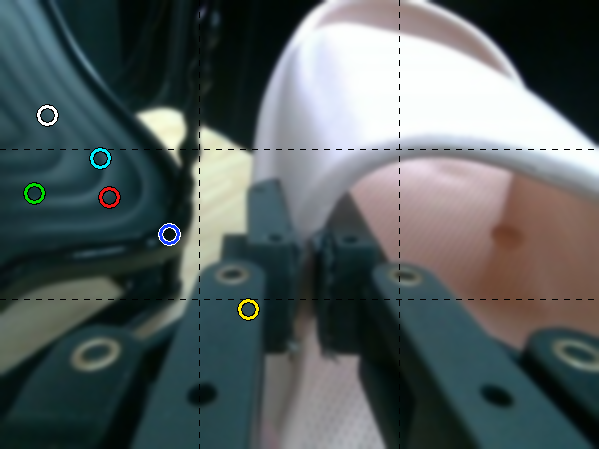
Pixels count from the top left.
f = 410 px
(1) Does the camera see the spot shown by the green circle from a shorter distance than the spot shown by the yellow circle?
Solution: no
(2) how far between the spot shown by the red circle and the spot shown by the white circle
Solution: 8 centimetres
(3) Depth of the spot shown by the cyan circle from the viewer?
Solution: 28 centimetres
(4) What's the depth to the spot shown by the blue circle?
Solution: 28 centimetres
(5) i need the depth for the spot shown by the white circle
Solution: 27 centimetres
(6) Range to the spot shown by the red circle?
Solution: 27 centimetres
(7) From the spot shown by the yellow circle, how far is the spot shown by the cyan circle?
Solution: 26 centimetres
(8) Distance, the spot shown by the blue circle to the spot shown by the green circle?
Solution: 9 centimetres
